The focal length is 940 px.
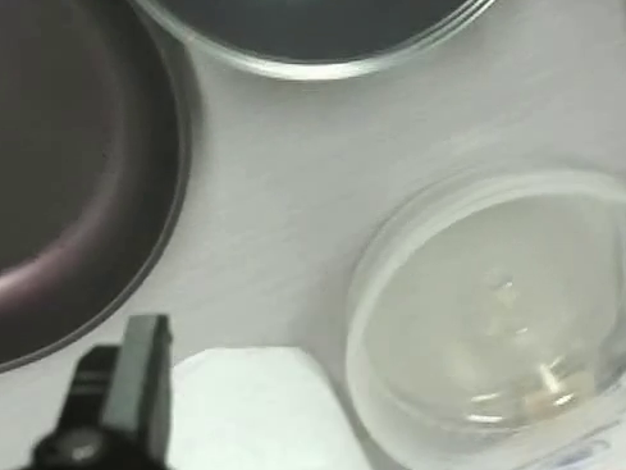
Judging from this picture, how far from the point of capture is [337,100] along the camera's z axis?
24.06 inches

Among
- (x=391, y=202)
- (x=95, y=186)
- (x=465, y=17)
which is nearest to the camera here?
(x=465, y=17)

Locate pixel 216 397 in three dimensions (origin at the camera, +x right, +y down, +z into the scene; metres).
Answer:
(-0.068, 0.115, 0.657)

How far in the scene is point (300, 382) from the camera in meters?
0.675

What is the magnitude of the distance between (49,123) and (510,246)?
0.330 m

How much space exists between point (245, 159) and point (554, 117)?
218 millimetres

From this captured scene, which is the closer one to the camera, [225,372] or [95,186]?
[95,186]

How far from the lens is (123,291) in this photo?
1.906 feet

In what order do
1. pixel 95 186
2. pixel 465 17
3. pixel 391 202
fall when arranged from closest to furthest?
pixel 465 17
pixel 95 186
pixel 391 202

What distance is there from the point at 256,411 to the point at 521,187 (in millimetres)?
233

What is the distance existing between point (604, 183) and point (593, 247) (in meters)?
0.078

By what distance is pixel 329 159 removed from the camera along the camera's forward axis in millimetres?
631

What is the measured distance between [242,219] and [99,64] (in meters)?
0.148

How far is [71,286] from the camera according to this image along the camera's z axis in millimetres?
598

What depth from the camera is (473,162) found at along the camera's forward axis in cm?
66.1

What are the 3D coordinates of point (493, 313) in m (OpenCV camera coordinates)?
(0.132, 0.058, 0.704)

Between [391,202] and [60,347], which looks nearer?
[60,347]

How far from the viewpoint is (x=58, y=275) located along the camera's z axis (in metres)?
0.600

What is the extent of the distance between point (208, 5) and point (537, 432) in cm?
42.1

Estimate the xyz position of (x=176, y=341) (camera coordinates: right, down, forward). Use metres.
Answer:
(-0.099, 0.077, 0.671)

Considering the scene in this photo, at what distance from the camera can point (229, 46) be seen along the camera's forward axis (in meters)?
0.481

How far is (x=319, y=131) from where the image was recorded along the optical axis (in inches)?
24.37

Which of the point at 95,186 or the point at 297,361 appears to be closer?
the point at 95,186
